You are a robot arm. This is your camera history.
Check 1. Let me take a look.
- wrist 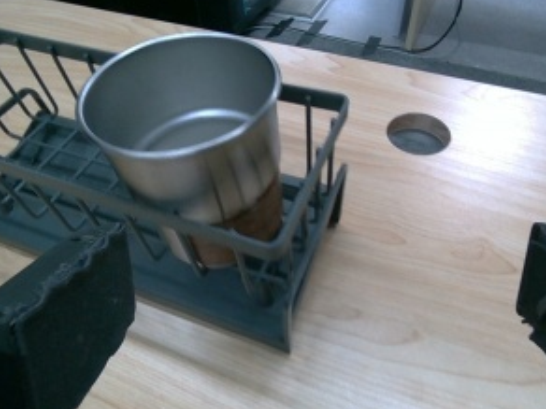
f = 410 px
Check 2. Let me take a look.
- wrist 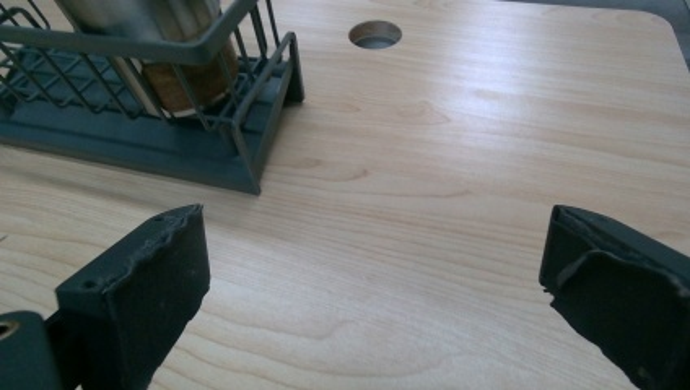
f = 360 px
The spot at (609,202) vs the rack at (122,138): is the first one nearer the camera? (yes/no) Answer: Yes
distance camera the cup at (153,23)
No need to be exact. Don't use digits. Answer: Sixteen centimetres
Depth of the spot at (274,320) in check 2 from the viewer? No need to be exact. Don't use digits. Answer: Eighteen centimetres
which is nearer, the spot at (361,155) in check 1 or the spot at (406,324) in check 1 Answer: The spot at (406,324) in check 1
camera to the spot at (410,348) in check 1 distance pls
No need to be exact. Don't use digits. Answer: Twenty-two centimetres
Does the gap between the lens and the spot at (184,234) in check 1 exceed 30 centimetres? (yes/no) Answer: No
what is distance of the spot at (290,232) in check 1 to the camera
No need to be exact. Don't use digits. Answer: Fifteen centimetres
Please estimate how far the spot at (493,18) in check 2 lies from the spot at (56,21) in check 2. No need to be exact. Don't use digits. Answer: Forty-six centimetres
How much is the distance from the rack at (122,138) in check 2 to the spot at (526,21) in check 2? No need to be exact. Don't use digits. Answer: Thirty-five centimetres
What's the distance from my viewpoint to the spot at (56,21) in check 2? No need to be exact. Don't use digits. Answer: Thirty-nine centimetres
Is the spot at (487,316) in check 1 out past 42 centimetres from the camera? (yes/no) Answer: No
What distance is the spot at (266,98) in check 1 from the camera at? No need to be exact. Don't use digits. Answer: Eighteen centimetres
